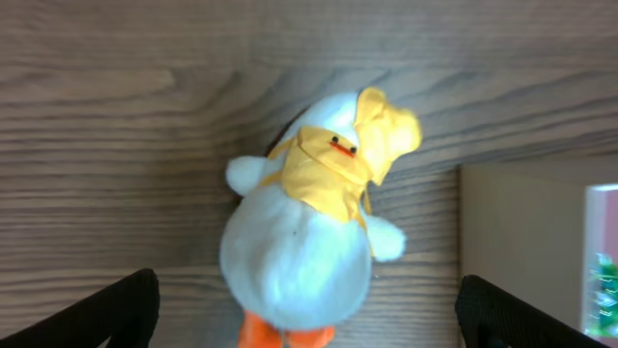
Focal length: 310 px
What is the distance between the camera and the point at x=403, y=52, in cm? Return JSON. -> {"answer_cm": 19.3}
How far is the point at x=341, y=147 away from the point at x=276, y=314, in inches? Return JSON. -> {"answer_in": 3.1}
